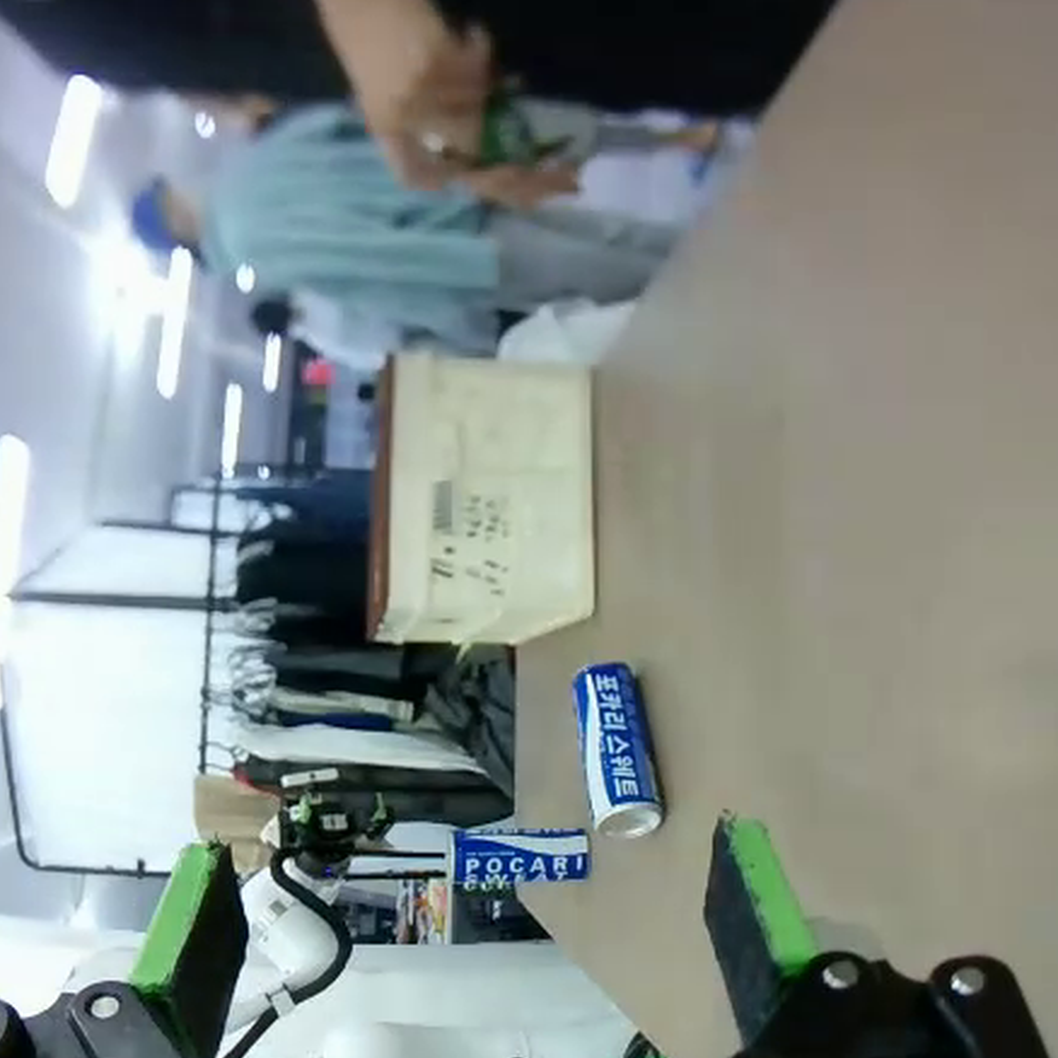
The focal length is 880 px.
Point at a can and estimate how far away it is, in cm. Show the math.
Position in the image: (612, 716)
Endpoints: (601, 666), (632, 837)
Size in the image = √((632 - 601)² + (837 - 666)²) = 174 px
Real size ≈ 13.5 cm
Depth = focal length × real size / size in the image = 880 × 13.5 / 174 = 68.3 cm
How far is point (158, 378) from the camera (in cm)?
460.9
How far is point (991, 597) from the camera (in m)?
0.285
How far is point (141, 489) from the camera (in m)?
4.382
